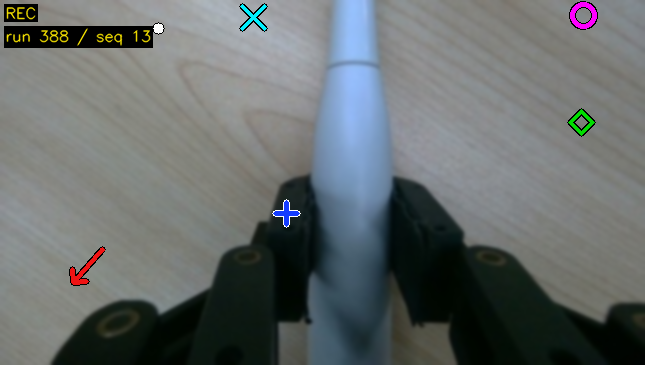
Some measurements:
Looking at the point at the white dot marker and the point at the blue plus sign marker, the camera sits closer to the point at the blue plus sign marker.
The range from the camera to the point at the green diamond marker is 11 cm.
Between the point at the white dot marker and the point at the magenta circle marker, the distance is 14 cm.
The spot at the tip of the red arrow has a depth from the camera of 12 cm.
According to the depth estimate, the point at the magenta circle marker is 11 cm from the camera.
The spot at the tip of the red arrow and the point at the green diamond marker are 18 cm apart.
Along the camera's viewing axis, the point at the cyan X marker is 11 cm out.
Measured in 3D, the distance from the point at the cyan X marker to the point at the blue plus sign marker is 7 cm.
